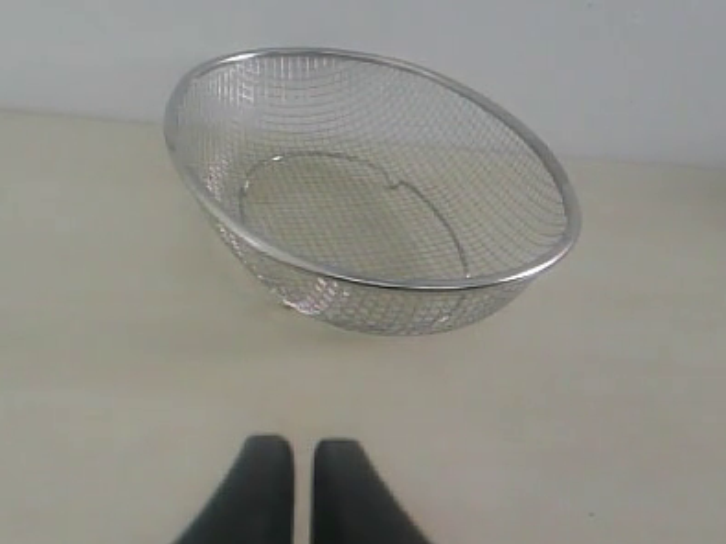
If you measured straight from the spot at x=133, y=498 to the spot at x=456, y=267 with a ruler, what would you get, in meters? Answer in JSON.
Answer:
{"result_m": 0.251}
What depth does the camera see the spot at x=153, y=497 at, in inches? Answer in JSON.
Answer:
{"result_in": 14.2}
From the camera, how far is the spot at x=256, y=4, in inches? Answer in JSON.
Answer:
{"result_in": 23.9}
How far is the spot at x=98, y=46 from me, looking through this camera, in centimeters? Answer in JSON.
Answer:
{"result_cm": 62.2}
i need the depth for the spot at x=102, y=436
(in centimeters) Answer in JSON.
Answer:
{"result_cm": 38.6}
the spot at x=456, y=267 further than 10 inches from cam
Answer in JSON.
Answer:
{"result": true}
